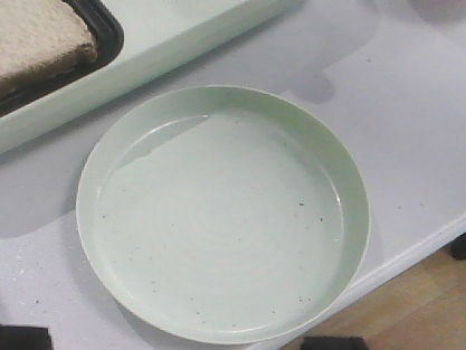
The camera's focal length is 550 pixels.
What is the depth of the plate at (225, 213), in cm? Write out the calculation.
Physical size ≈ 18.4 cm
Opposite edges: (77, 198), (368, 231)
Apparent size = √((368 - 77)² + (231 - 198)²) = 293 px
Distance from the camera = focal length × physical size / apparent size = 550 × 18.4 / 293 = 34.5 cm
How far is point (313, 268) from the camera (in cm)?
34.4
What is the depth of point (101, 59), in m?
0.342
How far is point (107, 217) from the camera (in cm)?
35.6
